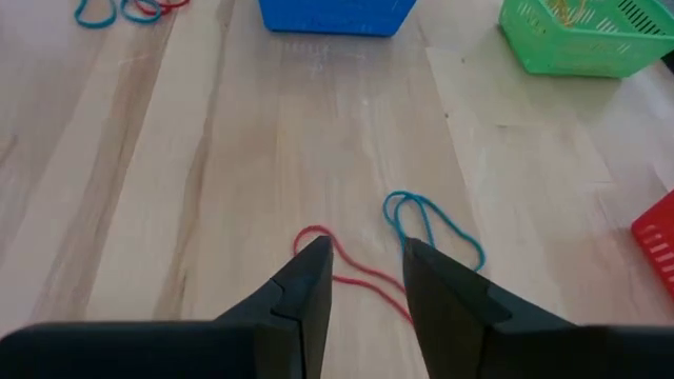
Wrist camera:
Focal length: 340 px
[request] In three-dimensional space, how far apart are pixel (138, 259) and pixel (433, 24)? Round it. Write numbers in words.
[reply] thirty-five centimetres
[request] In three-dimensional space, how far apart are pixel (171, 59) and pixel (607, 66)? Round it. Write numbers in words.
[reply] forty-one centimetres
[request] In three-dimensional space, how far apart are pixel (385, 198) and pixel (259, 148)? Round it. Write numbers in words.
[reply] ten centimetres
[request] What is the distance between the camera and pixel (433, 24)? Round it. Write numbers in words.
[reply] thirty-six centimetres
[request] What distance is pixel (259, 148) from the camera at? Round it. Write numbers in words.
[reply] twenty-four centimetres
[request] Find the distance between pixel (385, 198) and the camera. Round it. Write numbers in words.
[reply] twenty-four centimetres
